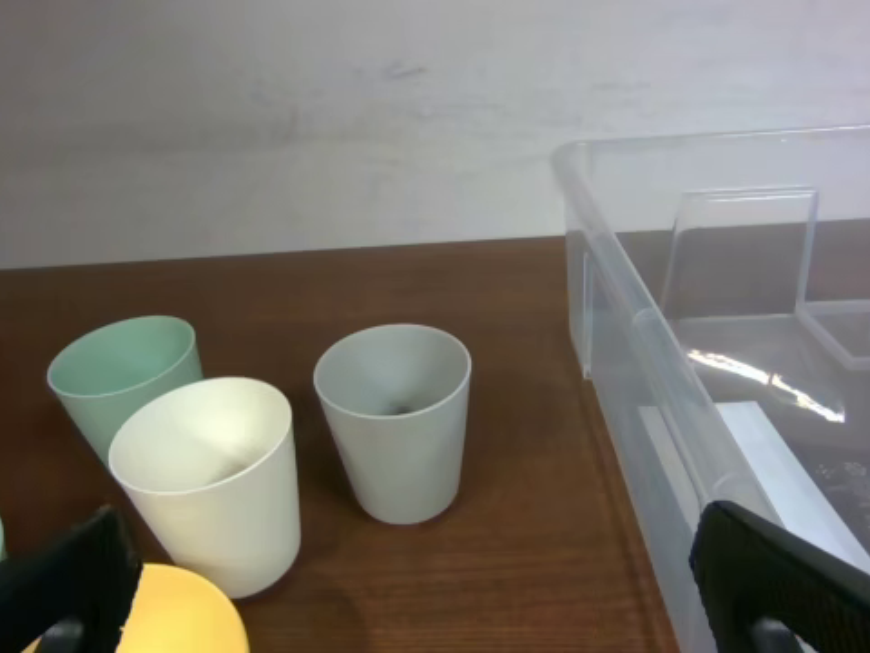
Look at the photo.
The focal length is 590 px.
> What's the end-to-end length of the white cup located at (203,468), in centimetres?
10.1 centimetres
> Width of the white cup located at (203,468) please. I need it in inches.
2.6 inches
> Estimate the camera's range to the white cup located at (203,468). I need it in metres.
0.302 metres
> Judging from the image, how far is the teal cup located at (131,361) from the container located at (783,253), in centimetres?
45.1 centimetres
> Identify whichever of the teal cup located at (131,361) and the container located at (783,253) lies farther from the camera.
The container
